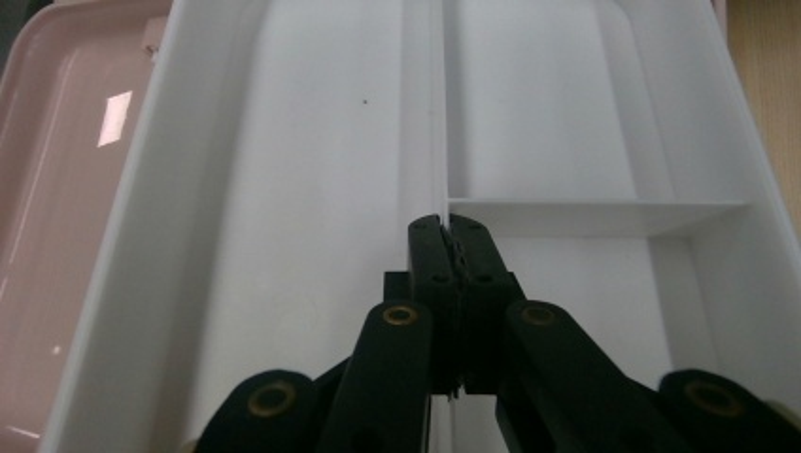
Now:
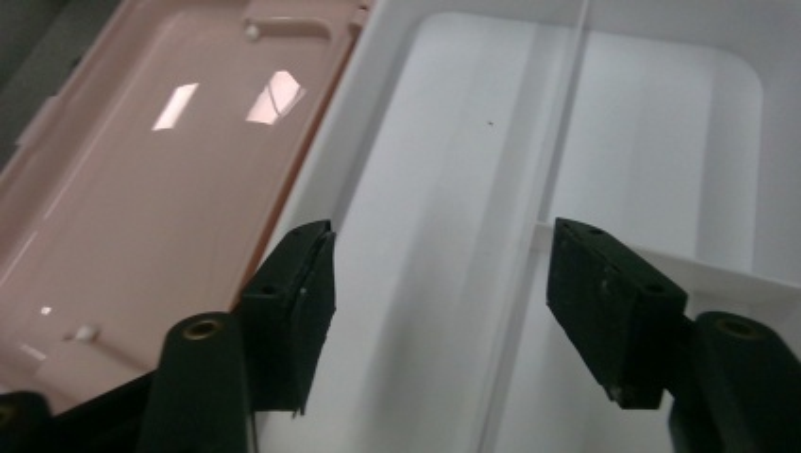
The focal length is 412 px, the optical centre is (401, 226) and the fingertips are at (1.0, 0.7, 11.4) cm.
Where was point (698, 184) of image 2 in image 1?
[612, 122]
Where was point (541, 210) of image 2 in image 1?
[452, 186]
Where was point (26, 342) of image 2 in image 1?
[14, 425]
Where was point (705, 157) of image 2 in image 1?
[613, 94]
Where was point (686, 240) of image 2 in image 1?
[624, 182]
